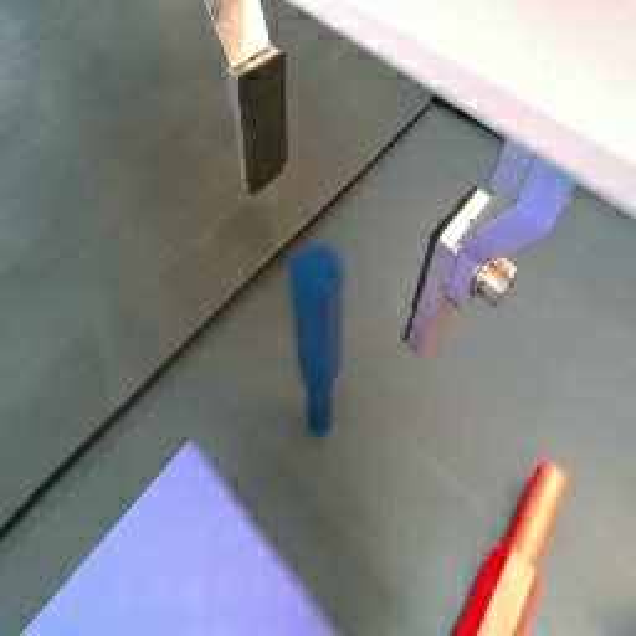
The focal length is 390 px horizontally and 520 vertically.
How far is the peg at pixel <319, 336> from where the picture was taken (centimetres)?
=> 17.0 cm
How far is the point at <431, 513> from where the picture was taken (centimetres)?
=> 20.9 cm
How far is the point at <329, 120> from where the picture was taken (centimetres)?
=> 32.6 cm
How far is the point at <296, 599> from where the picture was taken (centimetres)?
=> 14.3 cm
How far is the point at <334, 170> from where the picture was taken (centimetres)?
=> 32.9 cm
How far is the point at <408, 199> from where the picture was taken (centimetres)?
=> 33.5 cm
